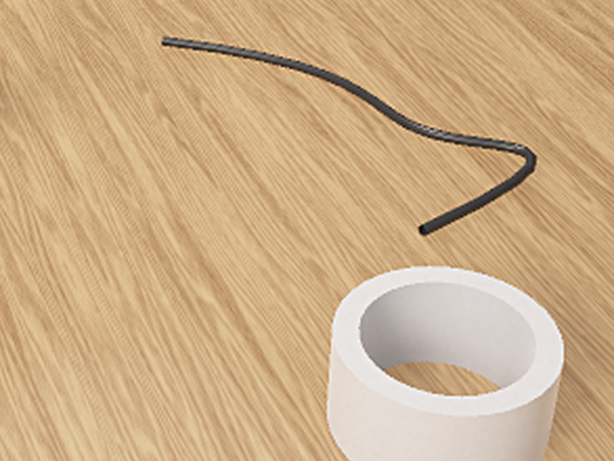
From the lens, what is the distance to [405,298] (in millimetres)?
648

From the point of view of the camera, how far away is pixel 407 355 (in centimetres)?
67.0

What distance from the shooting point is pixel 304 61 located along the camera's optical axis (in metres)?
0.907

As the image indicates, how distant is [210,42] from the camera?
0.910 metres

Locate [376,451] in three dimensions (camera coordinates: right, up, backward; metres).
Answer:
(0.029, -0.094, -0.602)

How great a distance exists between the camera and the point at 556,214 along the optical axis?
0.779m

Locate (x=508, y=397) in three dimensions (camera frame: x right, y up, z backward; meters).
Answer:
(0.082, -0.068, -0.587)

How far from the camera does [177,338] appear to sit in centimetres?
67.9

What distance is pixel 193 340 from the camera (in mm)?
678

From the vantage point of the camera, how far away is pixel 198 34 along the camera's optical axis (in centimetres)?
93.2

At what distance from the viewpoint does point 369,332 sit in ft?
2.110
